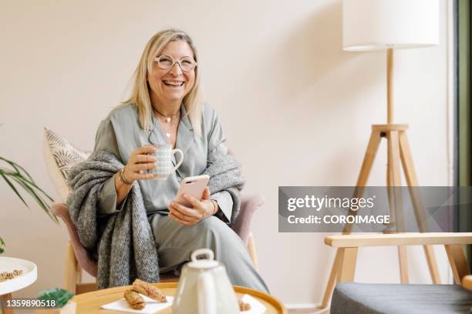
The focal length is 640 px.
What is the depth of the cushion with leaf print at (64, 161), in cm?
263.9
